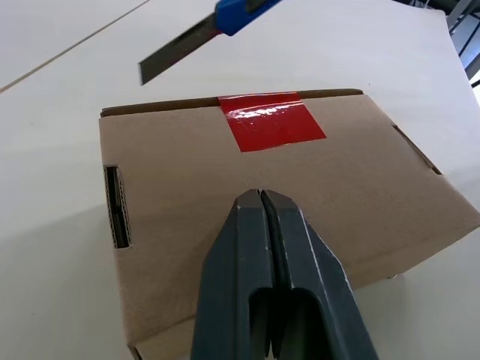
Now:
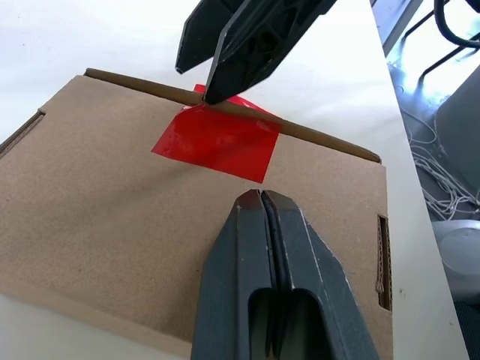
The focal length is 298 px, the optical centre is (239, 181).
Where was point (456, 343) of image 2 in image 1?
out of view
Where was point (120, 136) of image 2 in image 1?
hidden
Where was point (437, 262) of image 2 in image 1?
out of view
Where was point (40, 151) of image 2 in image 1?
hidden
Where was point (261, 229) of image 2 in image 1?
on the gripper
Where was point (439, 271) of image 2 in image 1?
out of view
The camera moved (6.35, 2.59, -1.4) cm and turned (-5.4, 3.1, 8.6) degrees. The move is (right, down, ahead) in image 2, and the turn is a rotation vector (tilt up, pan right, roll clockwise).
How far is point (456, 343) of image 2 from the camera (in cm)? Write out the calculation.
In image 1: out of view, so can't triangulate
Depth by eye ≈ 13.3 cm
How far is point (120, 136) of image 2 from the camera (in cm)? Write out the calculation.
In image 1: hidden, so can't triangulate
Depth by eye ≈ 11.8 cm
